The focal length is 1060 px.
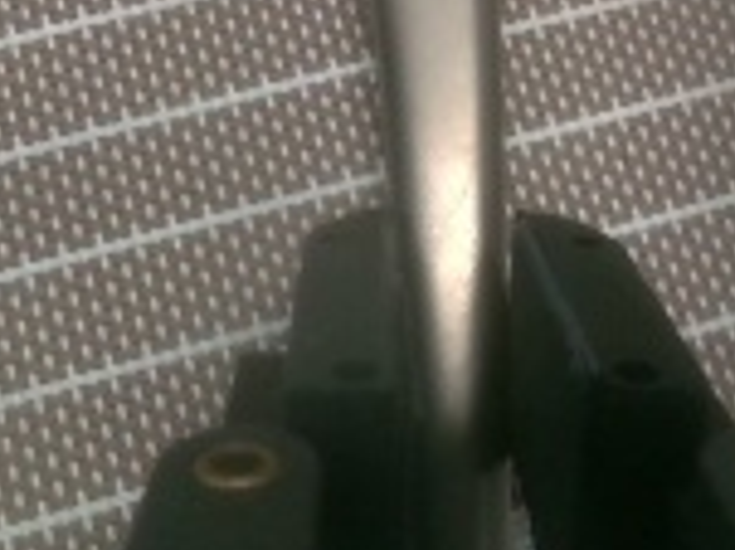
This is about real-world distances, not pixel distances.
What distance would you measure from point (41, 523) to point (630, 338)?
0.063 m

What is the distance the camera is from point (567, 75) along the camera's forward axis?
12.0cm

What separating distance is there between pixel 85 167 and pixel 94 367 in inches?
0.85

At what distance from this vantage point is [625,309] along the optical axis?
81 mm

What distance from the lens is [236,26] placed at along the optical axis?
11.8cm

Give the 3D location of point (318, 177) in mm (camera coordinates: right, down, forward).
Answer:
(-5, -11, 115)

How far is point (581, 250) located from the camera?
89 mm

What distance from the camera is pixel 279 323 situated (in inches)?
4.41

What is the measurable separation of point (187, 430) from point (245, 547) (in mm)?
48

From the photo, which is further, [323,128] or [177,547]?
[323,128]

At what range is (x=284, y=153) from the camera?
11.5 cm

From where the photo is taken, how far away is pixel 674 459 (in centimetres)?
7.4

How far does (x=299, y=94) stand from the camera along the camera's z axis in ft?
0.383

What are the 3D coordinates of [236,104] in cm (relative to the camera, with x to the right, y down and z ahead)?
(-1.5, -1.9, 11.6)

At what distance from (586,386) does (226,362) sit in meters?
0.048

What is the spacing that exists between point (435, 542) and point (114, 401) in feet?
0.125

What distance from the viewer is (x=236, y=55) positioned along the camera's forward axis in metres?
0.117

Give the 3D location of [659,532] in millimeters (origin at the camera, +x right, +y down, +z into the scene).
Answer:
(21, 18, 75)

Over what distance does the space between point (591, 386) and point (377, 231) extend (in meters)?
0.027
